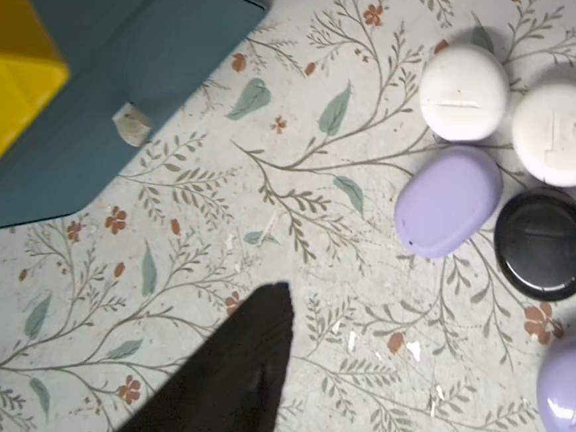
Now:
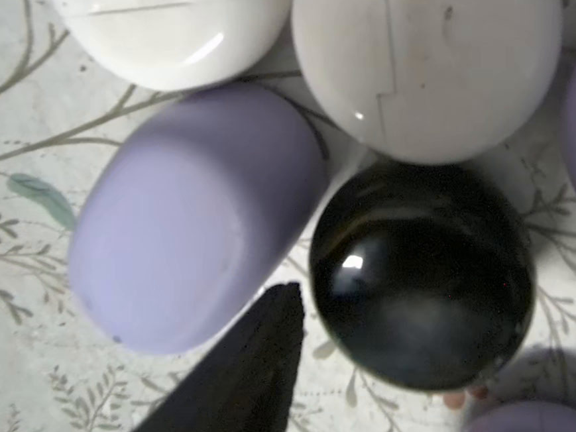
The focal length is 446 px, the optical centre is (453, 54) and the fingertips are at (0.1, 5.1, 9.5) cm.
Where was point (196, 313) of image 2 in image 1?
[453, 232]
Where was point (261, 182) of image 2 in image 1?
[492, 183]
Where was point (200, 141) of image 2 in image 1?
[475, 159]
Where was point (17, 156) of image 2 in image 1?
[345, 167]
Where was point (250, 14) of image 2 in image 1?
[497, 116]
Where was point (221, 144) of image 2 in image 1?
[482, 162]
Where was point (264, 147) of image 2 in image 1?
[489, 170]
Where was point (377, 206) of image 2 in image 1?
[534, 202]
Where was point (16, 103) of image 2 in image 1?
[355, 141]
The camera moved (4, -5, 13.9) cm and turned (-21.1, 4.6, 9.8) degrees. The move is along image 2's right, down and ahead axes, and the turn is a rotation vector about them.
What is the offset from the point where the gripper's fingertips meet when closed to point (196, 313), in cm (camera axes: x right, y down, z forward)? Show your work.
In image 1: (453, 232)
Lens distortion: small
Without the rotation = (453, 232) rotated by (21.1, -4.6, -9.8) degrees = (433, 60)
Parallax in y = 60 - 313 = -253 px
Pixels from centre = 60 - 54 = 6 px
Depth = (focal length * move down - pixels from centre * move ahead) / parallax = (446 * (-5) - 6 * 13.9) / (-253) = (-2230 - 83.4) / (-253) = -2313.4 / (-253) = 9.1 cm
Right of the camera ~ -5.3 cm
Down from the camera ~ 5.0 cm
From the fingertips = (right, down, depth) - fingertips = (-5.3, 5.0, 9.1) - (0.1, 5.1, 9.5) = (-5.4, -0.1, -0.4) cm
Would the fingertips close on that exact spot? no
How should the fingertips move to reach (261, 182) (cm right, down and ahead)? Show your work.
In image 1: (492, 183)
Lens distortion: small
Without the rotation = (492, 183) rotated by (21.1, -4.6, -9.8) degrees = (462, 11)
Parallax in x = 462 - 261 = 201 px
Pixels from centre = 462 - 453 = 9 px
Depth = (focal length * move right - pixels from centre * move ahead) / parallax = (446 * 4 - 9 * 13.9) / 201 = (1784 - 125.1) / 201 = 1658.9 / 201 = 8.3 cm
Right of the camera ~ -3.5 cm
Down from the camera ~ 2.2 cm
From the fingertips = (right, down, depth) - fingertips = (-3.5, 2.2, 8.3) - (0.1, 5.1, 9.5) = (-3.6, -2.9, -1.2) cm
Would the fingertips close on that exact spot? no
